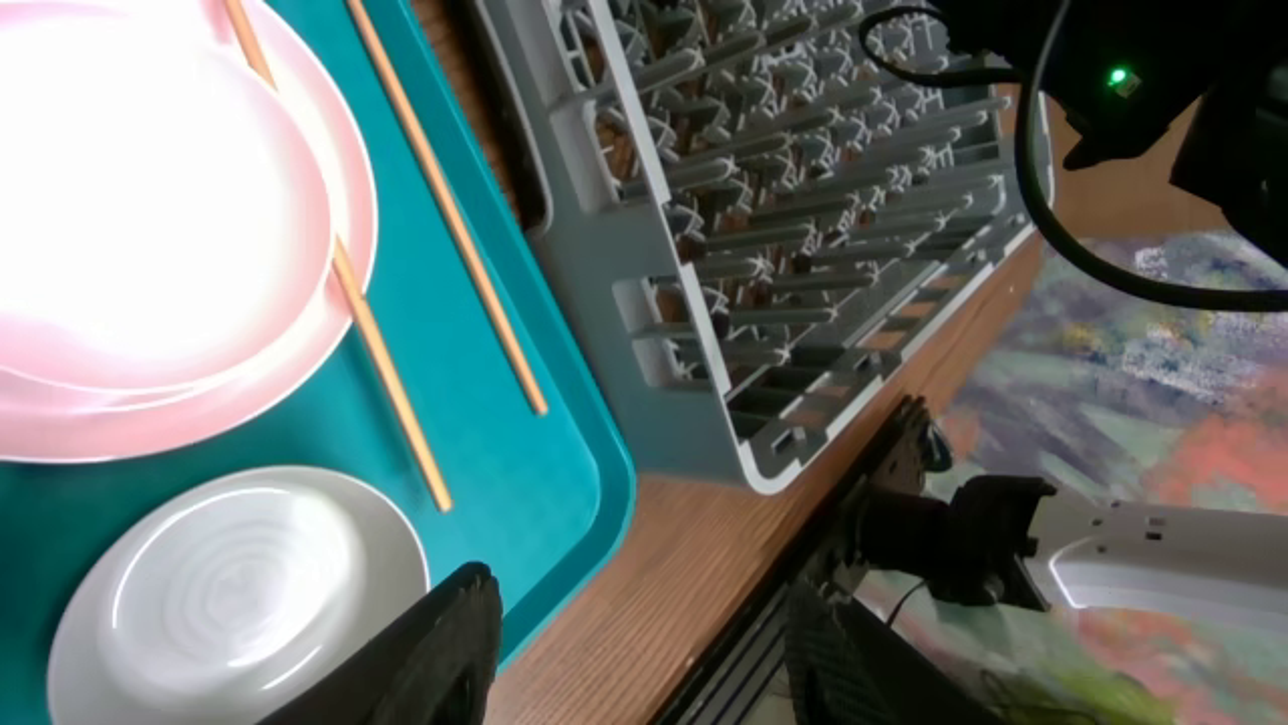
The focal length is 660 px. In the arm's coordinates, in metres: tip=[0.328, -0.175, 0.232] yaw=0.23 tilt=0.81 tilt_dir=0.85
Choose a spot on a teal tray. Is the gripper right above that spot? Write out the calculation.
Teal tray: at (538, 472)
Spot straight below the gripper: (275, 429)
Error right in the image ≈ 0.130 m
Error up in the image ≈ -0.032 m
Image right, in the arm's axes = (cos(yaw), sin(yaw)) = (cos(0.23), sin(0.23)) = (0.974, 0.228)
Image up, in the arm's axes = (-sin(yaw), cos(yaw)) = (-0.228, 0.974)
Move = error right × image right + error up × image up = 0.130 × (0.974, 0.228) + (-0.032) × (-0.228, 0.974) = (0.134, -0.002) m
Goal = tip + move = (0.328, -0.175) + (0.134, -0.002) = (0.462, -0.177) m
Distance to move = √(0.134² + (-0.002)²) = 0.134 m
Lined up (within 0.02 m)? 0.134 ≥ 0.02, so no
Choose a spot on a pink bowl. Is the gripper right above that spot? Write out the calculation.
Pink bowl: at (168, 214)
Spot straight below the gripper: (275, 429)
Error right in the image ≈ -0.037 m
Error up in the image ≈ 0.085 m
Image right, in the arm's axes = (cos(yaw), sin(yaw)) = (cos(0.23), sin(0.23)) = (0.974, 0.228)
Image up, in the arm's axes = (-sin(yaw), cos(yaw)) = (-0.228, 0.974)
Move = error right × image right + error up × image up = -0.037 × (0.974, 0.228) + 0.085 × (-0.228, 0.974) = (-0.055, 0.074) m
Goal = tip + move = (0.328, -0.175) + (-0.055, 0.074) = (0.273, -0.101) m
Distance to move = √((-0.055)² + 0.074²) = 0.092 m
Lined up (within 0.02 m)? 0.092 ≥ 0.02, so no
